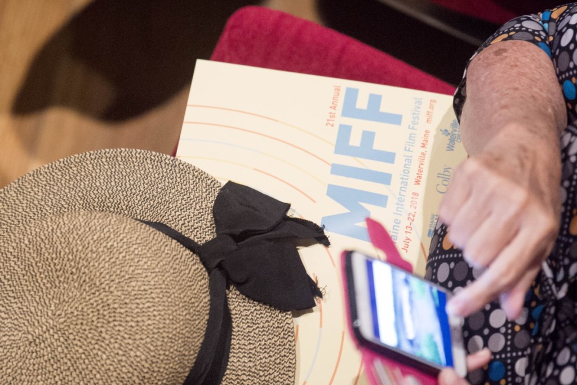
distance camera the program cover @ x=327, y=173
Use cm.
77.2
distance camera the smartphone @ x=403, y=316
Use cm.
60.0
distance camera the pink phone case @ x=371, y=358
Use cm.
67.7
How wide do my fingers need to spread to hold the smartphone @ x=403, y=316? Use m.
0.072
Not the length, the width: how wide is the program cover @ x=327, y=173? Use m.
0.207
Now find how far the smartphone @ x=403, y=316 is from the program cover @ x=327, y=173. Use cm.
21.6
